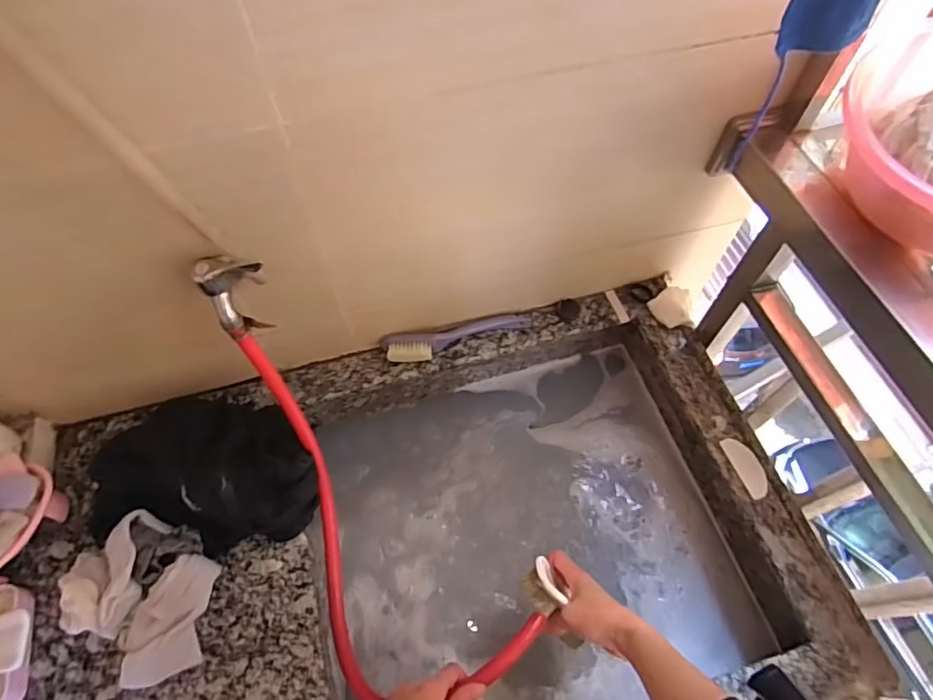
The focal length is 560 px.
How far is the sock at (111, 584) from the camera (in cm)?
65.3
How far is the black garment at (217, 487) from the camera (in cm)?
70.2
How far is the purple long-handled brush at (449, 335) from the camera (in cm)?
83.6
